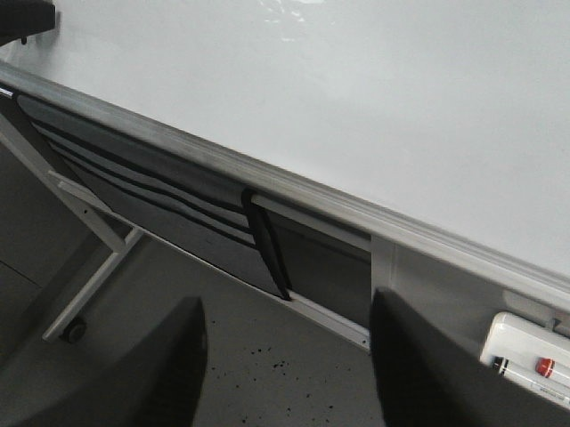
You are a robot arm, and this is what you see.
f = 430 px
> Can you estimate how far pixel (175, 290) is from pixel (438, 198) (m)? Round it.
approx. 1.06 m
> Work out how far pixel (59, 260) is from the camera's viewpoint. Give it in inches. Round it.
approx. 46 in
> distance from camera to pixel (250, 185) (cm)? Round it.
approx. 32 cm
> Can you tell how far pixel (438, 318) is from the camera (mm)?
approx. 436 mm
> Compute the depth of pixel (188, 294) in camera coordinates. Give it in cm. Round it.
approx. 119 cm
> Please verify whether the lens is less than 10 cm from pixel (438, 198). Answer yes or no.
no
